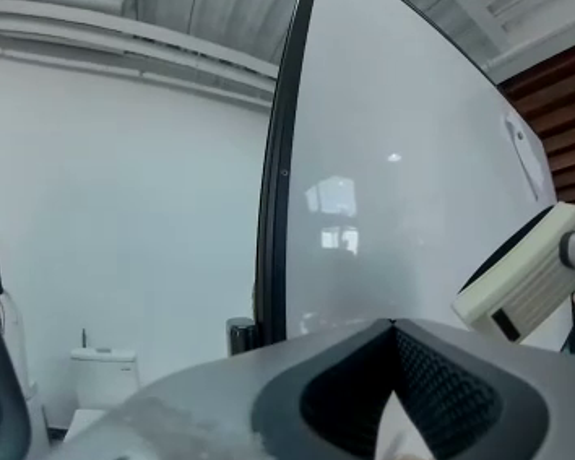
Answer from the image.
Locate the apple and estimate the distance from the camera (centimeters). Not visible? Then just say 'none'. none
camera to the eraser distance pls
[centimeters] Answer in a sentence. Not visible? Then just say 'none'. I'd estimate 10 centimetres.
